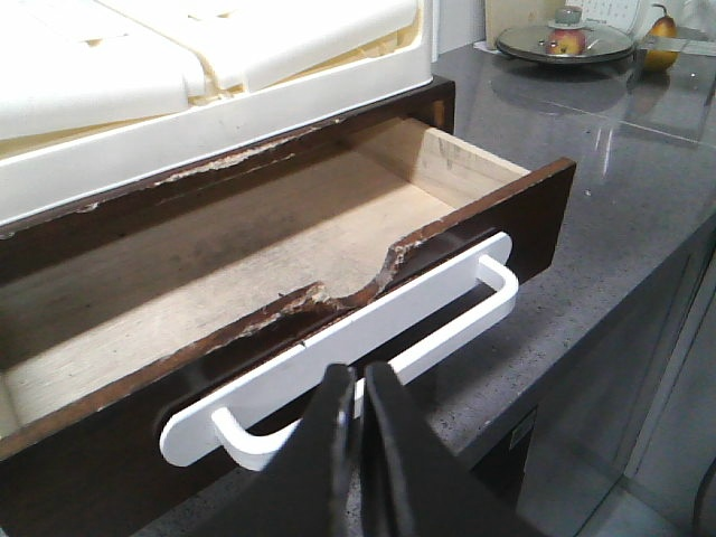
[request] Tell me how far it is between the spot at pixel (468, 96) and the drawer at (224, 257). Report lengths in m. Roughly is fine.
[reply] Around 0.67m.
[request] in the picture how much farther away the pear at (662, 22) is than the drawer at (224, 257)
Report lengths in m. Roughly is fine.
[reply] Around 0.60m.
[request] How far away from the viewer does the spot at pixel (468, 96) sit? Report lengths in m. Roughly is fine.
[reply] Around 0.92m.
[request] Guess how far the spot at pixel (440, 464) is from the lens. Report lengths in m. Roughly is fine.
[reply] Around 0.08m.
[request] Is the spot at pixel (680, 184) less than 0.33m away from where the picture was taken? Write 1 for yes and 0 for no.
[reply] 0
